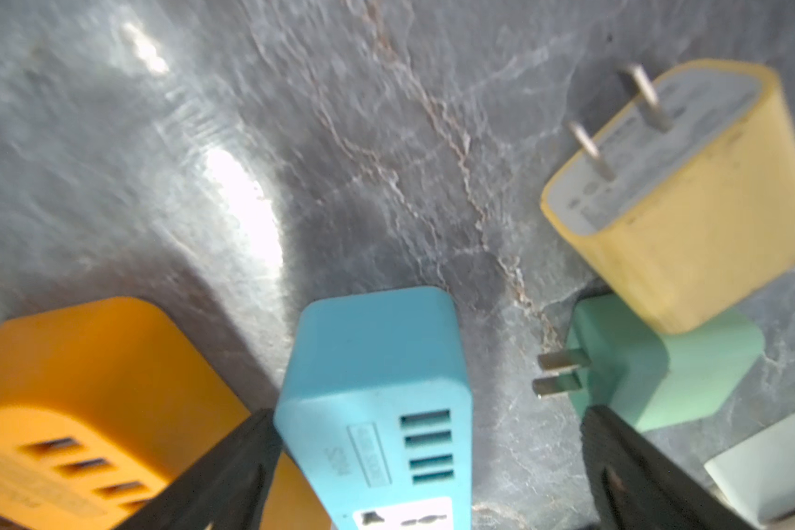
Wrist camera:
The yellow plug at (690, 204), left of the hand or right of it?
right
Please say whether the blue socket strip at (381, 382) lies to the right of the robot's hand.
no
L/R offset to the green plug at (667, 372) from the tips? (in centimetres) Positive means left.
-6.8
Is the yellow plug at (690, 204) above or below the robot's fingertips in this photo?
above
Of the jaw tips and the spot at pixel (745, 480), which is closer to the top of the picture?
the jaw tips
